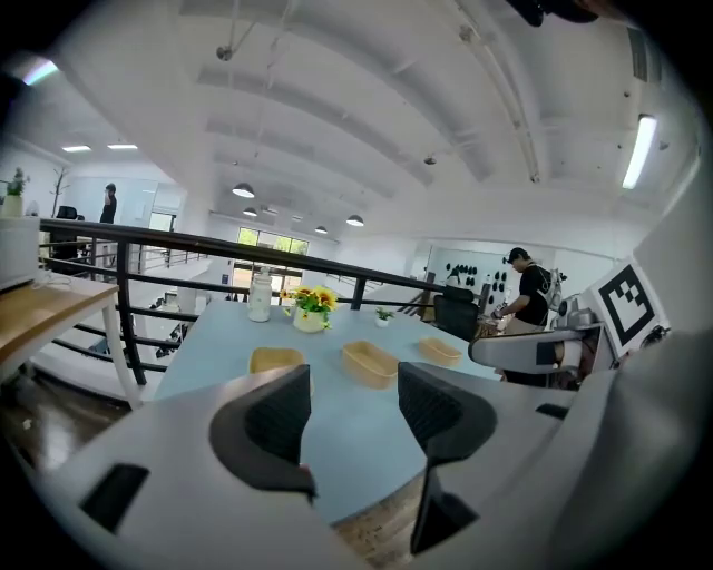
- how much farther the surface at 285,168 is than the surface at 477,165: 1.29m.
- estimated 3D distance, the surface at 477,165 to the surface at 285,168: 4.69m.
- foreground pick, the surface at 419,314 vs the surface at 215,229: The surface at 419,314.
